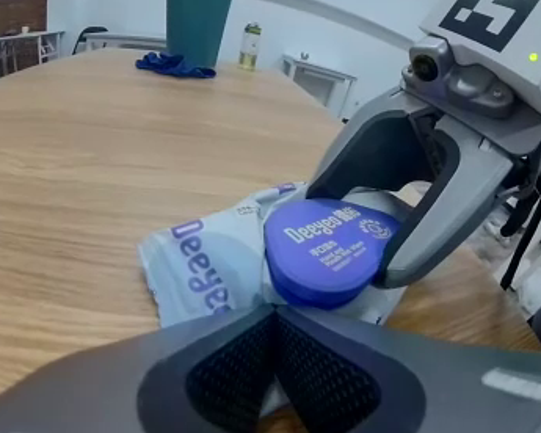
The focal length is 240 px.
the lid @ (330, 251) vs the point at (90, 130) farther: The point at (90, 130)
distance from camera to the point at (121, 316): 10cm
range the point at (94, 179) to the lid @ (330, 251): 18cm
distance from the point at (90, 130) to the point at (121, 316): 22cm
